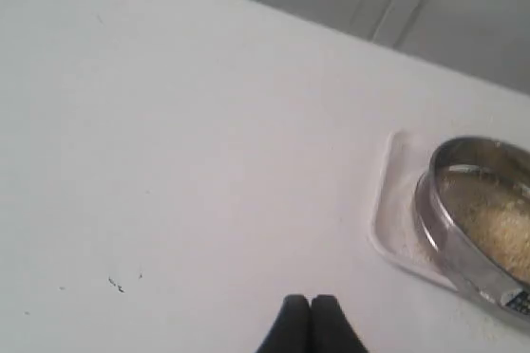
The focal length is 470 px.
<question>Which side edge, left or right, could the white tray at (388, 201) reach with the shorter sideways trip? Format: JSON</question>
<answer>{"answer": "right"}</answer>
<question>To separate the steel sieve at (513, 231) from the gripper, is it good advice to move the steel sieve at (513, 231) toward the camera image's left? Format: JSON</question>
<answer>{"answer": "no"}</answer>
